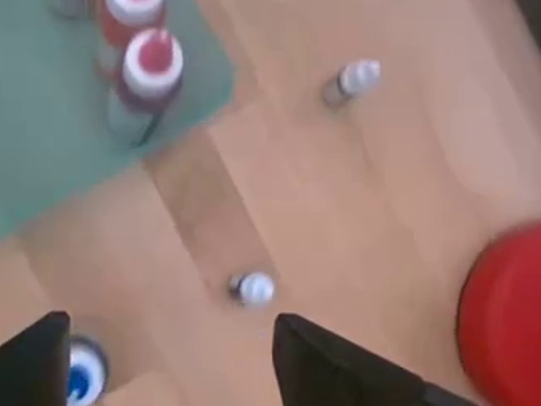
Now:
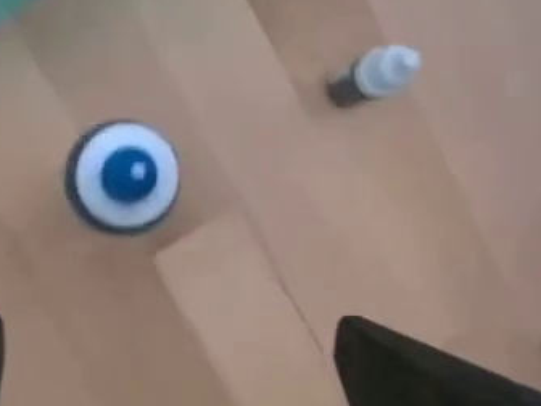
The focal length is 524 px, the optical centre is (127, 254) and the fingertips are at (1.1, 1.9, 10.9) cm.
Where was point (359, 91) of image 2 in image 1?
[243, 299]
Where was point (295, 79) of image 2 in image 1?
[206, 281]
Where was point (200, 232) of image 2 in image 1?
[136, 381]
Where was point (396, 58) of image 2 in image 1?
[261, 287]
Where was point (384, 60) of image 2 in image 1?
[254, 285]
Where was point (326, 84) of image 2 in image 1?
[227, 286]
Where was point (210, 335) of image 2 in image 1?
out of view
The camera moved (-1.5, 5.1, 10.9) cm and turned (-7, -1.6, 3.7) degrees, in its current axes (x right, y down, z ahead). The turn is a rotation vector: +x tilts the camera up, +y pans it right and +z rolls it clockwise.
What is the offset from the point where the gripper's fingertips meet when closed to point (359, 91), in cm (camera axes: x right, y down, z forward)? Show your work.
In image 1: (243, 299)
Lens distortion: small
Without the rotation = (243, 299) rotated by (7, 1.6, -3.7) degrees = (259, 227)
Disparity in y = 227 − 91 = 136 px
Pixels from centre = 227 − 254 = -27 px
Depth = (focal length × move down − pixels from centre × move ahead) ÷ disparity = (524 × 5.1 − (-27) × 10.9) ÷ 136 = (2672.4 − (-294.3)) ÷ 136 = 2966.7 ÷ 136 = 21.8 cm
Right of the camera = (x − centre x) × depth ÷ focal length = (359 − 127) × 21.8 ÷ 524 = 9.7 cm
Down from the camera = (y − centre y) × depth ÷ focal length = (91 − 254) × 21.8 ÷ 524 = -6.8 cm
From the fingertips = (right, down, depth) − fingertips = (9.7, -6.8, 21.8) − (1.1, 1.9, 10.9) = (8.6, -8.7, 10.9) cm
Would closing now pinch that exact spot? no
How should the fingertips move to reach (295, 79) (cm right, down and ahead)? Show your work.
In image 1: (206, 281)
Lens distortion: small
Without the rotation = (206, 281) rotated by (7, 1.6, -3.7) degrees = (221, 211)
Disparity in y = 211 − 79 = 132 px
Pixels from centre = 211 − 254 = -43 px
Depth = (focal length × move down − pixels from centre × move ahead) ÷ disparity = (524 × 5.1 − (-43) × 10.9) ÷ 132 = (2672.4 − (-468.7)) ÷ 132 = 3141.1 ÷ 132 = 23.8 cm
Right of the camera = (x − centre x) × depth ÷ focal length = (295 − 127) × 23.8 ÷ 524 = 7.6 cm
Down from the camera = (y − centre y) × depth ÷ focal length = (79 − 254) × 23.8 ÷ 524 = -7.9 cm
From the fingertips = (right, down, depth) − fingertips = (7.6, -7.9, 23.8) − (1.1, 1.9, 10.9) = (6.5, -9.8, 12.9) cm
Would closing now pinch that exact spot? no
